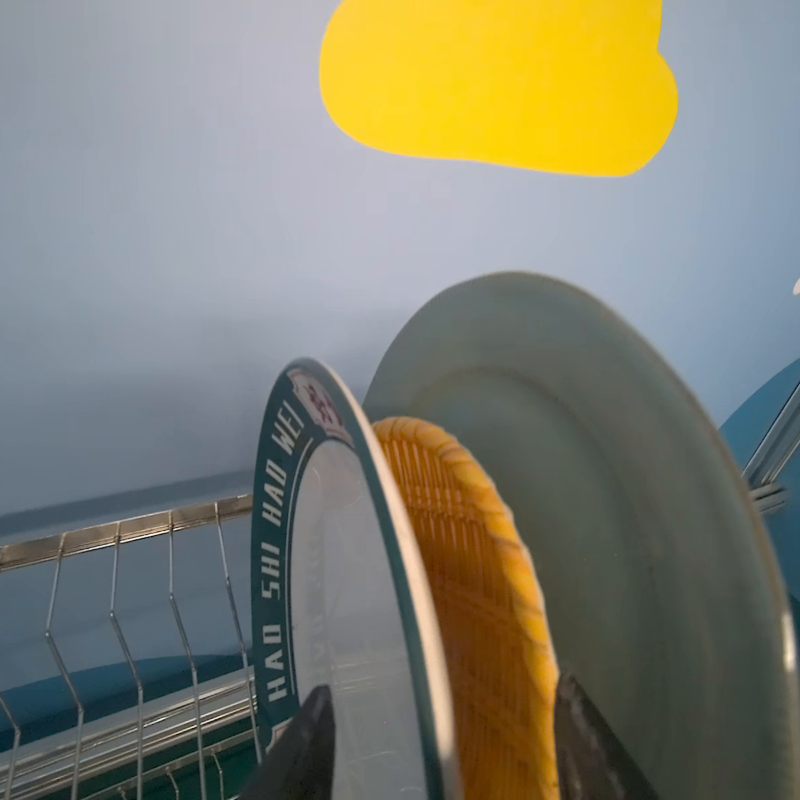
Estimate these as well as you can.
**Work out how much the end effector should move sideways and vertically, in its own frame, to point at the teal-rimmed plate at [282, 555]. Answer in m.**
left 0.074 metres and down 0.052 metres

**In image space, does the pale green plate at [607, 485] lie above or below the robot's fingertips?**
above

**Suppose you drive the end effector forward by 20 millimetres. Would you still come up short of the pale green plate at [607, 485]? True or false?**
true

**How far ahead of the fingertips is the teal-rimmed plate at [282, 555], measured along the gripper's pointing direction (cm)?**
roughly 10.7 centimetres

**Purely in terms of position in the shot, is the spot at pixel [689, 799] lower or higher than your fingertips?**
lower

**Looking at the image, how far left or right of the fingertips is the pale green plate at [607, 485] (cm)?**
right 4.6 centimetres

